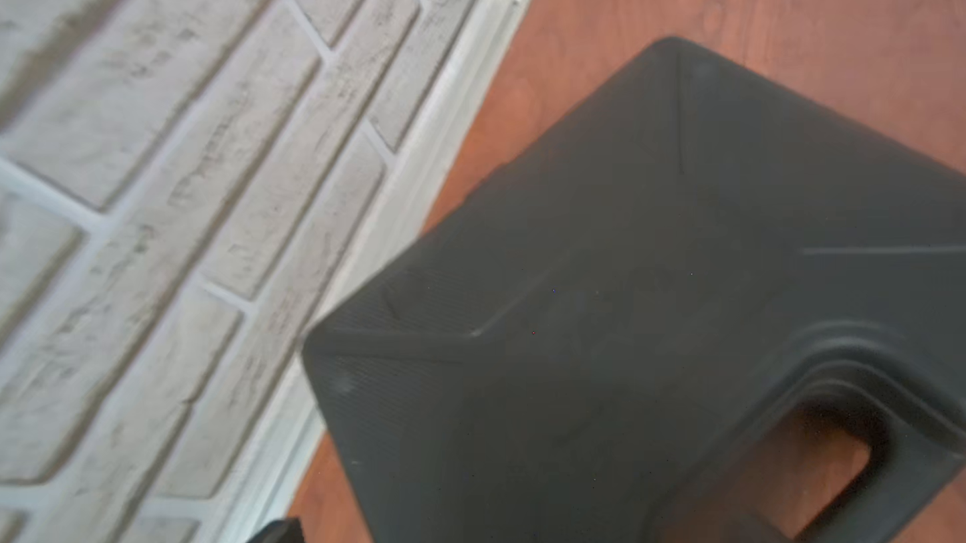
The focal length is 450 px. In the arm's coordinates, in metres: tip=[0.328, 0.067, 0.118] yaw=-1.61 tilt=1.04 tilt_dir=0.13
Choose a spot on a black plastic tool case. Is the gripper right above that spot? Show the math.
Black plastic tool case: at (715, 262)
Going straight down, the gripper lands at: (562, 538)
Gap right in the image ~ 0.061 m
Gap up in the image ~ 0.079 m
Image right, in the arm's axes = (cos(yaw), sin(yaw)) = (cos(-1.61), sin(-1.61)) = (-0.039, -0.999)
Image up, in the arm's axes = (-sin(yaw), cos(yaw)) = (0.999, -0.039)
Move = gap right * image right + gap up * image up = 0.061 * (-0.039, -0.999) + 0.079 * (0.999, -0.039) = (0.077, -0.064) m
Goal = tip + move = (0.328, 0.067) + (0.077, -0.064) = (0.405, 0.003) m
Distance to move = sqrt(0.077**2 + (-0.064)**2) = 0.100 m
Lined up (within 0.02 m)? 0.100 >= 0.02, so no
